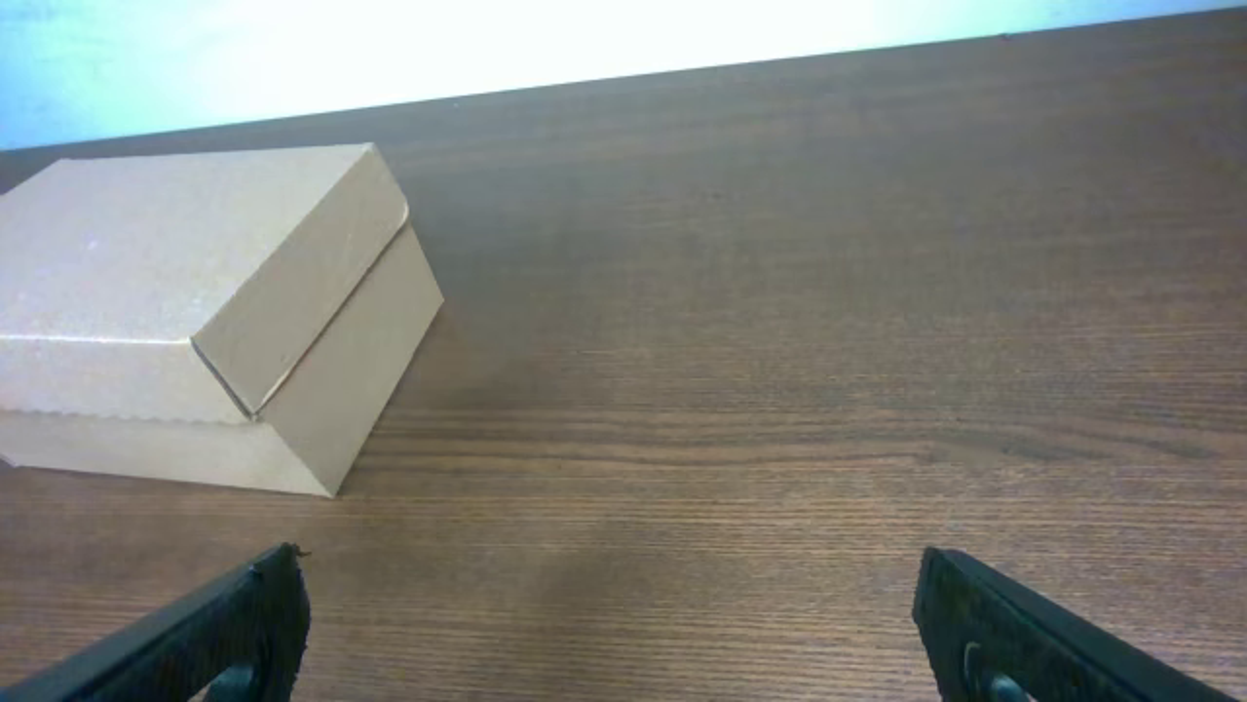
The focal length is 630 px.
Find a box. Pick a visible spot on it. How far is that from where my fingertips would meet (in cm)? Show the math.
Where the fingertips would meet: pixel (616, 581), depth: about 9.5 cm
Box: pixel (223, 299), depth: about 22.1 cm
Ahead = object depth - fingertip depth = 22.1 - 9.5 = 12.6 cm
Right of the fingertips: about -13.9 cm
Down from the fingertips: about -5.2 cm
Straight-line distance = sqrt(ahead^2 + right^2 + down^2) = sqrt(12.6^2 + (-13.9)^2 + (-5.2)^2) = 19.5 cm
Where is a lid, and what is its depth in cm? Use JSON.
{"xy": [188, 260], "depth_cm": 24.4}
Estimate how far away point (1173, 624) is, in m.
0.196
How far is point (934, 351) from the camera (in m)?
0.289
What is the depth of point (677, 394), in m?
0.293
